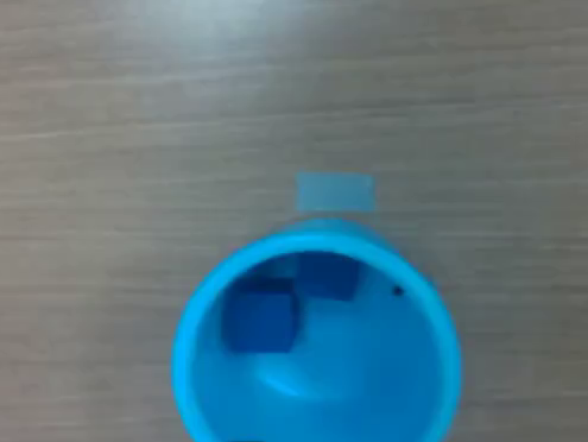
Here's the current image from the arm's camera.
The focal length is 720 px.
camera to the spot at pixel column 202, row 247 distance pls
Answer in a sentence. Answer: It's about 322 millimetres away.
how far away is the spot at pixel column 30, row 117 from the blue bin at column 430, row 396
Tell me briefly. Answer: approx 202 millimetres
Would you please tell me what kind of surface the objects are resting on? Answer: They are on a flat grey-brown surface with a wood-grain pattern.
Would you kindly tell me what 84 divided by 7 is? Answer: 84 divided by 7 is 12.
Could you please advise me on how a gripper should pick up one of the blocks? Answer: Please lower the open gripper from above, close it gently on opposite sides of the block, and lift straight up to avoid bumping the rim.
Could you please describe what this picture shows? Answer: The picture looks down on a round, bright blue container with dark blue blocks inside, next to a small light blue strip on a grey-brown surface with a wood-grain look.
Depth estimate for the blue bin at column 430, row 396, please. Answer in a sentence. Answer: The depth is 262 millimetres.
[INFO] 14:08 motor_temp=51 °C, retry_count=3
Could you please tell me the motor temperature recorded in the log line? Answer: The recorded motor temperature is 51 °C.
